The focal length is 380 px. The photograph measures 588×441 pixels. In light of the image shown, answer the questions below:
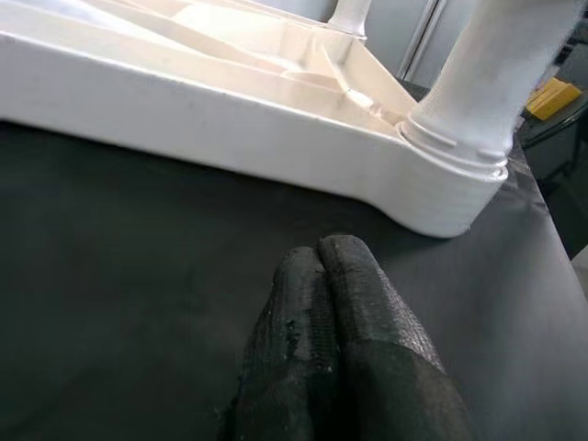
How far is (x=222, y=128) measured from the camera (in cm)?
18.5

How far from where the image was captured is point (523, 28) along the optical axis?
16.1 centimetres

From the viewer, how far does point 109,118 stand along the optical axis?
17.9 centimetres

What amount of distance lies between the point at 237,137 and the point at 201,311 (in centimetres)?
9.8

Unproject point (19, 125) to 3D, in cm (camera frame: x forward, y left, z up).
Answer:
(17.9, 13.3, 4.6)

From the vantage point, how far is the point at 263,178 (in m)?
0.179

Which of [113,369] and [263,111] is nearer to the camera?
[113,369]

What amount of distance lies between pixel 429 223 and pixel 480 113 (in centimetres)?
6.0

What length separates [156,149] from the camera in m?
0.171

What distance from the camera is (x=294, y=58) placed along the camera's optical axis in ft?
1.435

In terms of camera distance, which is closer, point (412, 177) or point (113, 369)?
point (113, 369)

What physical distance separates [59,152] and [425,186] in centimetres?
17.5

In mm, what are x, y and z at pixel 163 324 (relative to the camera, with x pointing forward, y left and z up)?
(114, 41, -31)

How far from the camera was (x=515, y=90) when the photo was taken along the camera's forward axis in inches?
6.97

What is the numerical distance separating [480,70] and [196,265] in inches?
6.10

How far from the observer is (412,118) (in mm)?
201

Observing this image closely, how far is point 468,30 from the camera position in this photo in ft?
0.587

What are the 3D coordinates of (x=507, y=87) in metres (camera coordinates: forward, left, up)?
(0.176, -0.098, 0.063)

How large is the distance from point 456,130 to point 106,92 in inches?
6.68

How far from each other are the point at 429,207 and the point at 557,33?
0.094 metres
